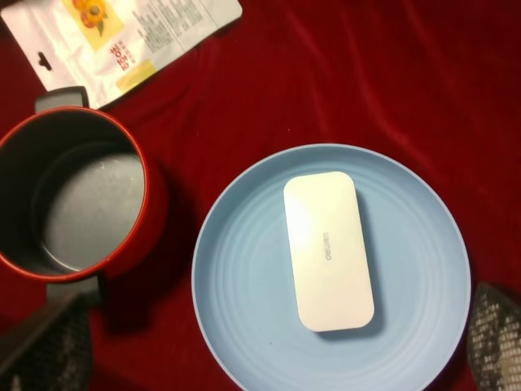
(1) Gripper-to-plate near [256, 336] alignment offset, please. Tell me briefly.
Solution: Approximately 0.0 cm left and 19.9 cm down.
